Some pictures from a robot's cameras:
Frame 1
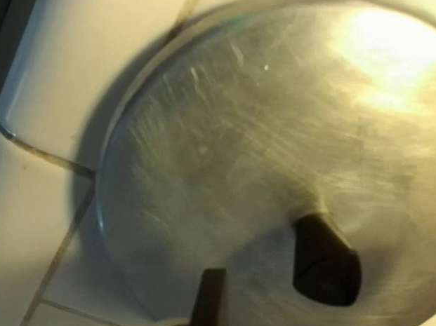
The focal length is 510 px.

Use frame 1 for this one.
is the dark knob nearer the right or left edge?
Right.

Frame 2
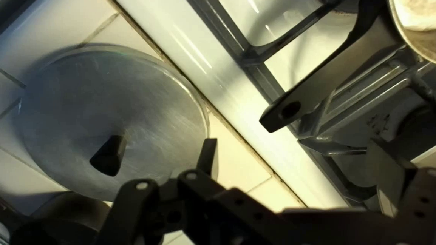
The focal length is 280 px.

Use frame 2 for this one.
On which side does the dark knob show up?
Left.

